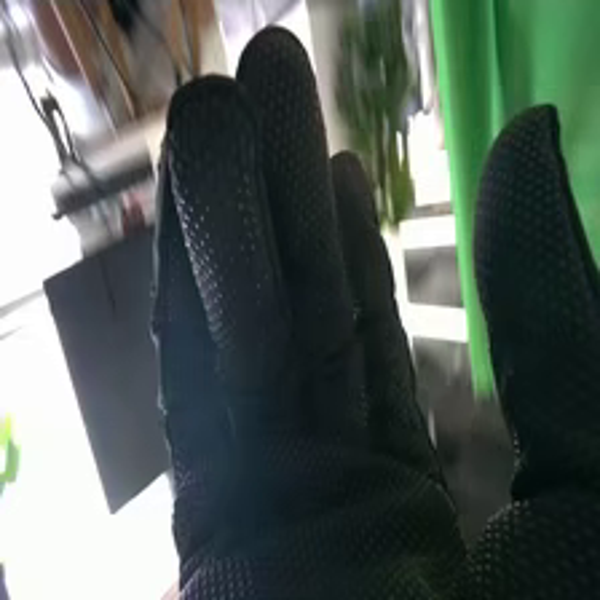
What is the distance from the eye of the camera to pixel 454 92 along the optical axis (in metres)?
1.279

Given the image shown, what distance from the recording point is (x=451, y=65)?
1260mm

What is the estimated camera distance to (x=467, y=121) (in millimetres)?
1285

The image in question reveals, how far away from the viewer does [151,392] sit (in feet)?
3.800

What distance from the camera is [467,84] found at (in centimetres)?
125.7

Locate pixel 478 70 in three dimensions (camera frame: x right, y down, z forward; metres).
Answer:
(0.726, -0.530, 1.244)

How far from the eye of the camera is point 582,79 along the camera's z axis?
1020 mm

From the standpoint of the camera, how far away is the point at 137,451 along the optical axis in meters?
1.139

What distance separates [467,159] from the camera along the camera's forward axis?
52.05 inches

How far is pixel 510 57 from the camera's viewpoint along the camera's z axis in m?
1.134

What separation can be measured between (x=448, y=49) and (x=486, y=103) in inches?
7.94

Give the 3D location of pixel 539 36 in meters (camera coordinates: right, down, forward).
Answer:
(0.841, -0.523, 1.066)

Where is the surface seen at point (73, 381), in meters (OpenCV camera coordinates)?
(-0.827, 0.170, 1.081)
